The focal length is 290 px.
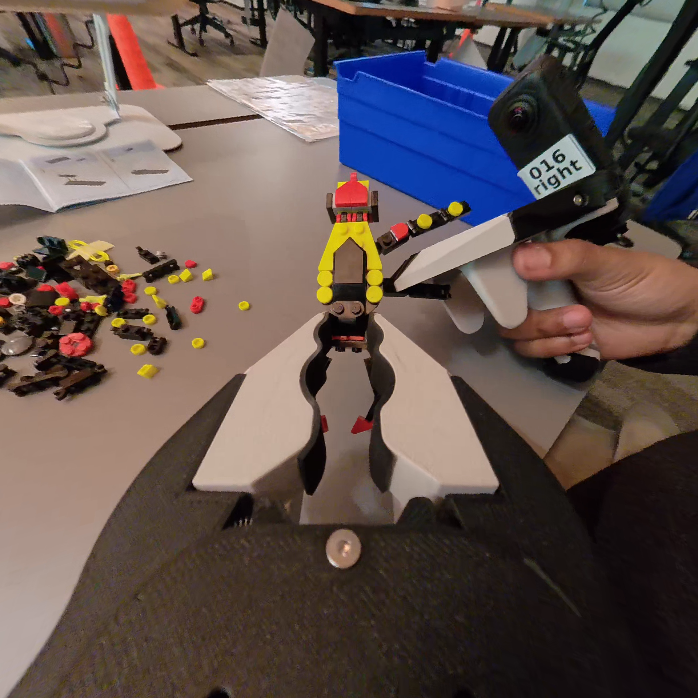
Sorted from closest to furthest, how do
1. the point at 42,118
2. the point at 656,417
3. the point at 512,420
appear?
the point at 512,420 → the point at 656,417 → the point at 42,118

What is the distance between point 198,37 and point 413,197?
5.147 m

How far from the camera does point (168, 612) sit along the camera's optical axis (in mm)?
43

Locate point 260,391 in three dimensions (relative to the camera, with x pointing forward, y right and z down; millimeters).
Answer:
(89, -27, 13)

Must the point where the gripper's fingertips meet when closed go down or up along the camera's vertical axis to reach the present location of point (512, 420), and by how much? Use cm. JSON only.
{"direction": "down", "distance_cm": 6.5}

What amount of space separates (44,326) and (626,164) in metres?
2.218

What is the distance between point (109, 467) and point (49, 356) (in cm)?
8.6

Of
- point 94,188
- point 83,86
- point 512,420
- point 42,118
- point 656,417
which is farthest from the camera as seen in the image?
point 83,86

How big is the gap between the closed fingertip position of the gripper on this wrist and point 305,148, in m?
0.401

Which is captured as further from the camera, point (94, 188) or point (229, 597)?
point (94, 188)

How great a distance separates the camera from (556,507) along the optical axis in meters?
0.060

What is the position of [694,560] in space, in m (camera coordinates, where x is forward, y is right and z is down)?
(0.122, 0.144, 0.088)

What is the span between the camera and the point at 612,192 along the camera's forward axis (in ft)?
0.509

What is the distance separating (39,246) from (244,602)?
34.7 centimetres

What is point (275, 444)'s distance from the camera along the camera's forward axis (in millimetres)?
73

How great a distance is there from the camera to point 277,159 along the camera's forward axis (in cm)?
40.2

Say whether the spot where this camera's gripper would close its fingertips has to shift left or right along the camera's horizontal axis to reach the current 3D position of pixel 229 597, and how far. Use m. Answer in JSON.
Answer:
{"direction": "left", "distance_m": 0.018}

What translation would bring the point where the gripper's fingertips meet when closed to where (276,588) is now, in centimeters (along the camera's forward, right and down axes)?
(-10.7, -1.1, 5.2)

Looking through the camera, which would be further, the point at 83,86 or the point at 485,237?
the point at 83,86

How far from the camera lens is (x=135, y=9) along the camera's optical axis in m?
0.283

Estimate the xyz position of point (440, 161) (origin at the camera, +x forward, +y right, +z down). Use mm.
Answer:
(327, 102, -209)

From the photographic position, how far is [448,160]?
32.2cm

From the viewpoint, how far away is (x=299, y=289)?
0.846 feet

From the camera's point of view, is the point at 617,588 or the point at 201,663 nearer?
the point at 201,663

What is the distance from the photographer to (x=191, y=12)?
12.253 feet

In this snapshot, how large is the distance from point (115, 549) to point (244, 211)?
33.2cm

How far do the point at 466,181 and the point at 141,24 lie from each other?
562.2 centimetres
